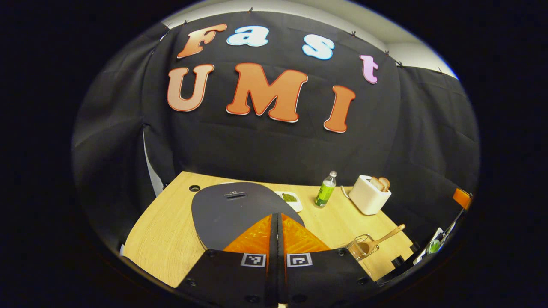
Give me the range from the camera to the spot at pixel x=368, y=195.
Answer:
54.9 cm
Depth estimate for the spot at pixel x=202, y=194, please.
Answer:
27.9 cm
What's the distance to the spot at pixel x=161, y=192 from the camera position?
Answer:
46.7 cm
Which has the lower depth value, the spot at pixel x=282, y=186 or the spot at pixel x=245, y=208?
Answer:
The spot at pixel x=245, y=208
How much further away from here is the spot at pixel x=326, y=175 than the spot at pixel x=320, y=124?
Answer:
13.8 cm
